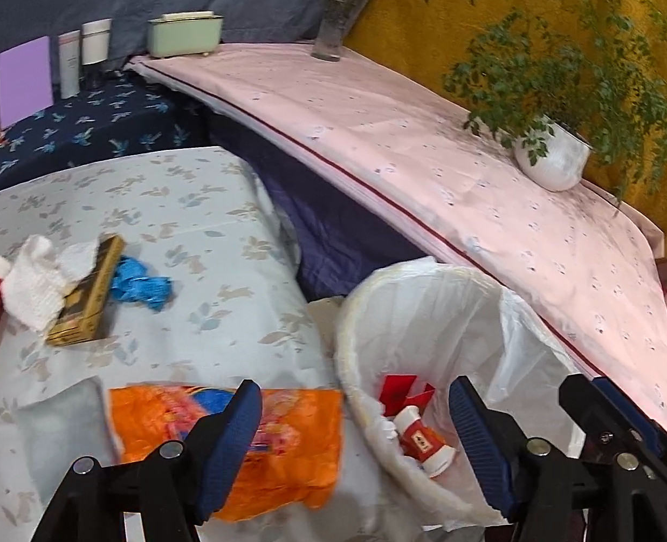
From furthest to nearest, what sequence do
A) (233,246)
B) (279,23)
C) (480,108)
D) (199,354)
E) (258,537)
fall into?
(279,23) > (480,108) > (233,246) > (199,354) > (258,537)

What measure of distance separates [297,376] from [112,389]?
130 millimetres

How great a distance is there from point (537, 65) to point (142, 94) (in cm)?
88.8

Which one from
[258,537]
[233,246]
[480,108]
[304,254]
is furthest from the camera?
[304,254]

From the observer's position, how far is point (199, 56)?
69.8 centimetres

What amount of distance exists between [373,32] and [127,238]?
3.521ft

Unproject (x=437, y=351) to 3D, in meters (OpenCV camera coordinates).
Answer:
(0.132, 0.102, 0.400)

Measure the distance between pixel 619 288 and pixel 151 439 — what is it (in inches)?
24.88

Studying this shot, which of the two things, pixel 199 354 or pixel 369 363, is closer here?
pixel 199 354

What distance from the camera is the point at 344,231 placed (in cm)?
64.9

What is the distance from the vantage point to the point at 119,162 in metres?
0.36

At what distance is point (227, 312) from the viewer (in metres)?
0.25

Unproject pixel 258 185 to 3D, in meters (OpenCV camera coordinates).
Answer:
(-0.120, -0.137, 0.510)

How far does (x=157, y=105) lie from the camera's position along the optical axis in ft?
1.93

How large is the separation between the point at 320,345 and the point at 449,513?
0.520 ft

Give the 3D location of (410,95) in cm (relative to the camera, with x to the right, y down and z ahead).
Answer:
(19.6, -47.3, 78.2)

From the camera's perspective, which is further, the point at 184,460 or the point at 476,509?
the point at 476,509

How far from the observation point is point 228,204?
0.35m

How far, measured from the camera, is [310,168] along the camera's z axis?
1.388ft

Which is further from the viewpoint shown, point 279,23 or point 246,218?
point 279,23

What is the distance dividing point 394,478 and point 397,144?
0.46 m

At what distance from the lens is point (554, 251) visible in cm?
40.1

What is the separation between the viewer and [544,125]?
49.8cm
